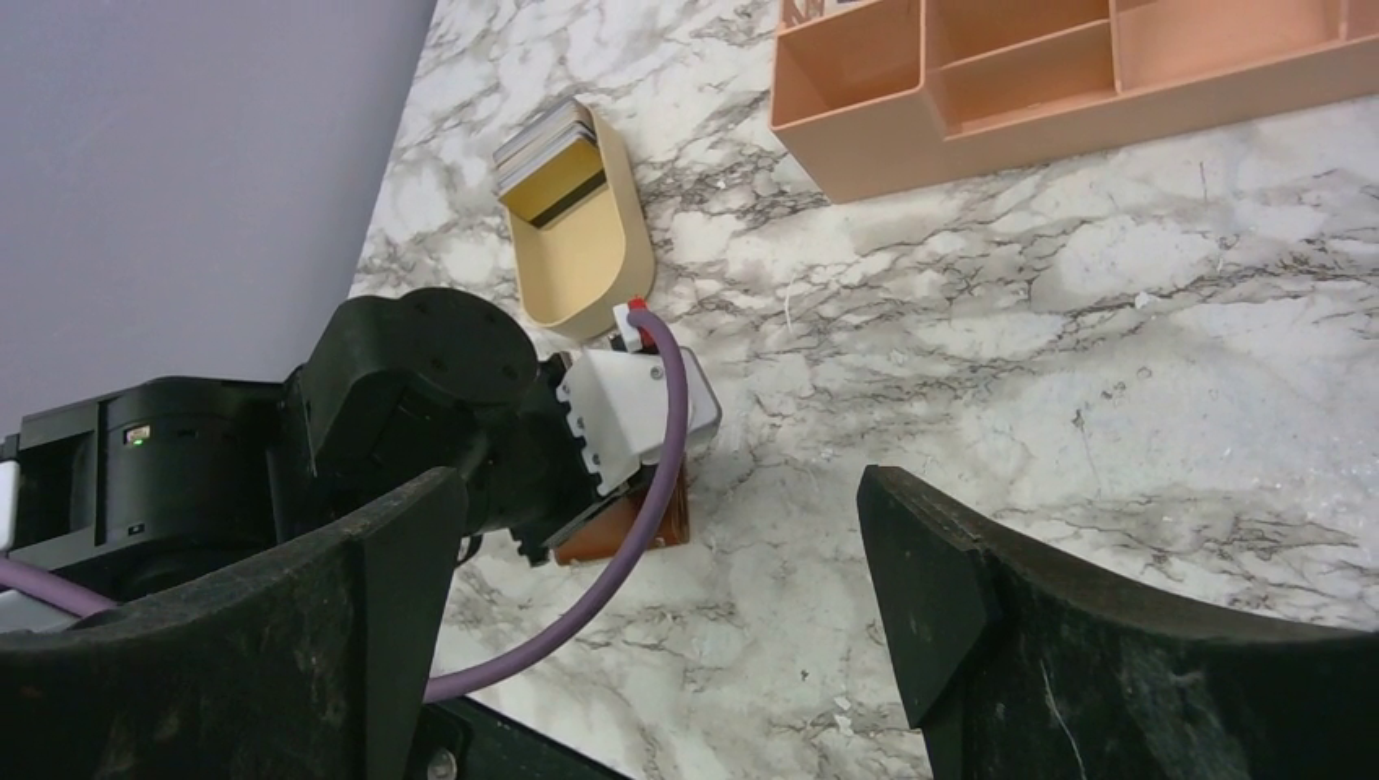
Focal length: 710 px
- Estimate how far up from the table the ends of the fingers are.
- The tips are 261 mm up.
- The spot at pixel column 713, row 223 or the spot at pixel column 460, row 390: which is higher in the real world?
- It's the spot at pixel column 460, row 390.
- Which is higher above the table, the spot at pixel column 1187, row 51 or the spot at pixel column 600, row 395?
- It's the spot at pixel column 600, row 395.
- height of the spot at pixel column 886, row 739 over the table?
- Its height is 0 mm.
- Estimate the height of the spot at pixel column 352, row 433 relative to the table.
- Its height is 247 mm.
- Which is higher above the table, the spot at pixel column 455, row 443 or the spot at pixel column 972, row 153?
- The spot at pixel column 455, row 443 is higher.
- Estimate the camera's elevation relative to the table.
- The camera is at 382 mm.
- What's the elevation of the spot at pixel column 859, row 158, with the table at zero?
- Its height is 43 mm.
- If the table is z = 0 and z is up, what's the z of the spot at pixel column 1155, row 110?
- Its height is 25 mm.
